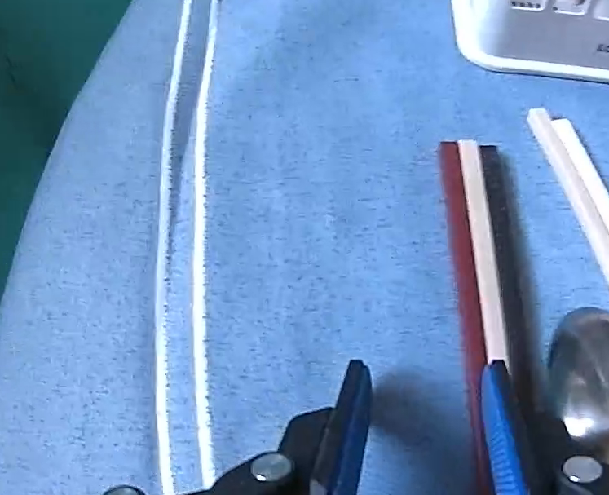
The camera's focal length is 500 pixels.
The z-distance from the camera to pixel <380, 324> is 14.4 centimeters.
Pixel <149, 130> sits 18.7 centimeters from the camera.
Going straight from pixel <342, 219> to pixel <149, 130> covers 8.6 centimeters.
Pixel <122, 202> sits 17.3 centimeters from the camera.
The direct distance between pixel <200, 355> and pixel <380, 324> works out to 5.4 centimeters.
